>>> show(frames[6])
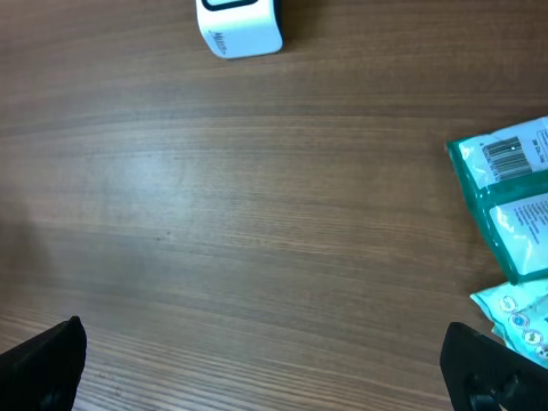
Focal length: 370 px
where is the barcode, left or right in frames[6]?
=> right
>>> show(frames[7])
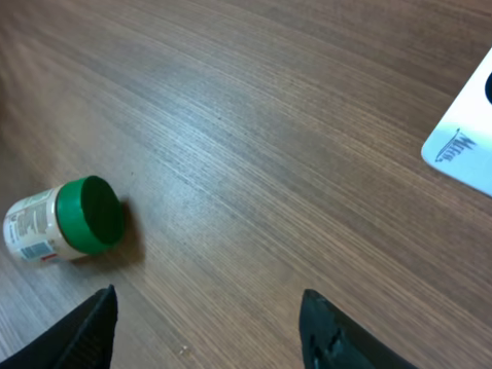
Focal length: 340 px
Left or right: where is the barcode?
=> left
